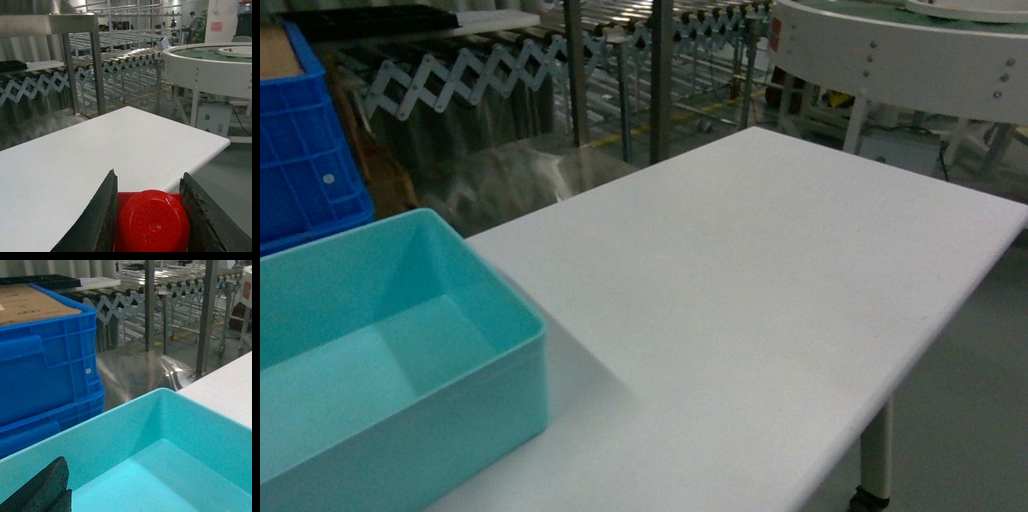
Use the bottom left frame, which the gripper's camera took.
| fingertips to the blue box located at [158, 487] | 12 inches. |
